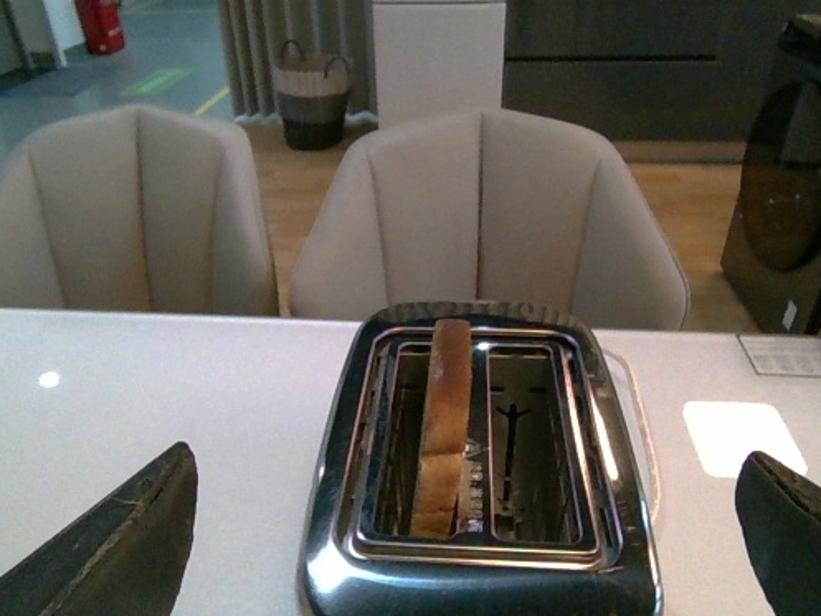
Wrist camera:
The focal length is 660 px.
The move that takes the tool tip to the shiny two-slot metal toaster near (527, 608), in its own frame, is 37 millimetres right, 151 millimetres down and 87 millimetres forward.
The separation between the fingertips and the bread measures 188 millimetres.
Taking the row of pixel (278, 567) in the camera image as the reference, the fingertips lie above it.
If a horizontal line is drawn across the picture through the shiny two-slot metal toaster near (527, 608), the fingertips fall above it.
